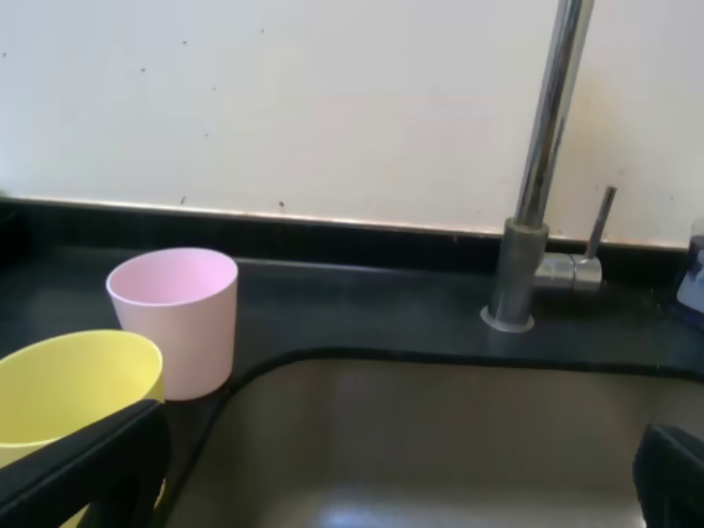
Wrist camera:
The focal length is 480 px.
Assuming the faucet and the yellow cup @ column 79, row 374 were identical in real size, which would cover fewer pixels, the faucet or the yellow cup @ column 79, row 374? the faucet
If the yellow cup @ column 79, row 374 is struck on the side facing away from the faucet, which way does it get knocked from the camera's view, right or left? right
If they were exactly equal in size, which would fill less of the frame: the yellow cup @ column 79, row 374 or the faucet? the faucet
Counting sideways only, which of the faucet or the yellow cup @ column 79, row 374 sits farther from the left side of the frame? the faucet
